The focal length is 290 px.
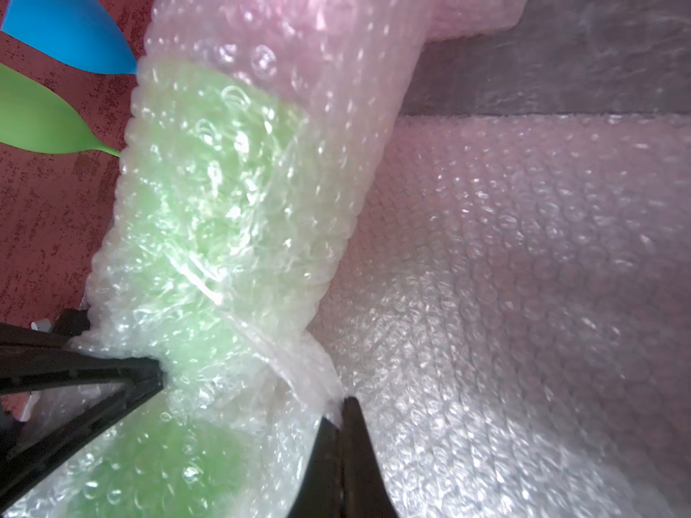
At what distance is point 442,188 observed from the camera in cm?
17.7

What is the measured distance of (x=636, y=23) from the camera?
14.7 centimetres

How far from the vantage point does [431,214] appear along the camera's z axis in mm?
177

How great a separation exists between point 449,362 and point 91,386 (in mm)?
165

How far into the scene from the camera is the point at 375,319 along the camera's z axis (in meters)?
0.183

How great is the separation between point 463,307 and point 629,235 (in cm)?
7.5

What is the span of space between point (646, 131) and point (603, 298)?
74 millimetres

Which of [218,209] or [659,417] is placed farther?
[659,417]

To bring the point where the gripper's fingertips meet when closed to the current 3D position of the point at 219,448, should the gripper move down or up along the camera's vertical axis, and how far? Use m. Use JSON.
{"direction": "down", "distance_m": 0.032}

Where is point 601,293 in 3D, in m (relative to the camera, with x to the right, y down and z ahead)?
(0.112, 0.014, 0.131)

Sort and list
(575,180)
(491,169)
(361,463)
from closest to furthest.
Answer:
(361,463), (575,180), (491,169)

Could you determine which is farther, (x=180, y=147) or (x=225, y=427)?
(x=225, y=427)

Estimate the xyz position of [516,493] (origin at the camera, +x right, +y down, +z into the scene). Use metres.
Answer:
(0.076, 0.097, 0.133)

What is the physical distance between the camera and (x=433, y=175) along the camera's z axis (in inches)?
7.15

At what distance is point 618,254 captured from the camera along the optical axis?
0.430 feet

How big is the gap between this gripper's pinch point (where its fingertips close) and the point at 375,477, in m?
0.031

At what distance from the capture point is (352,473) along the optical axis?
67 mm

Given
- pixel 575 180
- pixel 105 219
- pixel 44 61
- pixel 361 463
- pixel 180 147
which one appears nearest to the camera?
pixel 361 463

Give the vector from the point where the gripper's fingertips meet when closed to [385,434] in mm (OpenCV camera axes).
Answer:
(25, 43, 71)

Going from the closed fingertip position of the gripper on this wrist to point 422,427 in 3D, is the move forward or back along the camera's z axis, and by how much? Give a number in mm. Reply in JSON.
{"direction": "forward", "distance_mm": 62}

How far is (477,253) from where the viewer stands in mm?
160

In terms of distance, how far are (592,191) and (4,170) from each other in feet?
2.238

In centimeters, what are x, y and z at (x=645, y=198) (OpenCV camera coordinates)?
(13.0, -2.5, 13.1)

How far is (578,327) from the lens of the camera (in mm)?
133

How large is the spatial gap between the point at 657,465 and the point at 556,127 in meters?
0.142

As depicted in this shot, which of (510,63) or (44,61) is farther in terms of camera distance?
(44,61)

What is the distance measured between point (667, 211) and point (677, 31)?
8.3cm
